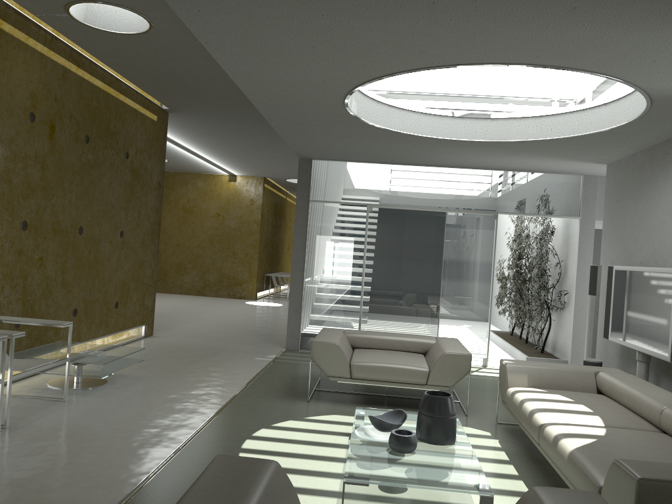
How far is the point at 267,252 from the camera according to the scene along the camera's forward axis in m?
16.7

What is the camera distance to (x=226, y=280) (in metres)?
15.6

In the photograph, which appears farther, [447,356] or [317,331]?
[317,331]

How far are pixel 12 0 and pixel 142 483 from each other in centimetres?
404

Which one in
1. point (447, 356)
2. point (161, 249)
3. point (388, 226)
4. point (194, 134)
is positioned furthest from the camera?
point (161, 249)

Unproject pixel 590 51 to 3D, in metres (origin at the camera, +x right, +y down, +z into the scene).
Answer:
(1.52, -1.19, 3.46)

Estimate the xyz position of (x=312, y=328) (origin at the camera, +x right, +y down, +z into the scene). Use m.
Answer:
(-0.33, 1.07, 8.17)

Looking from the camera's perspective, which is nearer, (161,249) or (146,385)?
(146,385)

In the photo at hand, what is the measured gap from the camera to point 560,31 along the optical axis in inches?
126

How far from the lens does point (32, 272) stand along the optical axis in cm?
552

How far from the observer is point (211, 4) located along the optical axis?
3.17 meters

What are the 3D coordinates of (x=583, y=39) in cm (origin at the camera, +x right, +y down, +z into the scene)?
(140, -120, 329)

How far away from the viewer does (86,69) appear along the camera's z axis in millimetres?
6248

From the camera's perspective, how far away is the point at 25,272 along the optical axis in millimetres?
5423

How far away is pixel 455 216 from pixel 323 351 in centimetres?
344

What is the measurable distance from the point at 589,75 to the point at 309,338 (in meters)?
4.99

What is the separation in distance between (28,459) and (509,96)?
482 centimetres

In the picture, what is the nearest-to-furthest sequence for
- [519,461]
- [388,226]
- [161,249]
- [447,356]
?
[519,461] → [447,356] → [388,226] → [161,249]

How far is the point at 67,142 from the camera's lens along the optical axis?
19.6ft

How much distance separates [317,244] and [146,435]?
4390 mm

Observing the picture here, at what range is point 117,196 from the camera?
715 cm

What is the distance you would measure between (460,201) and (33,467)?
6087mm
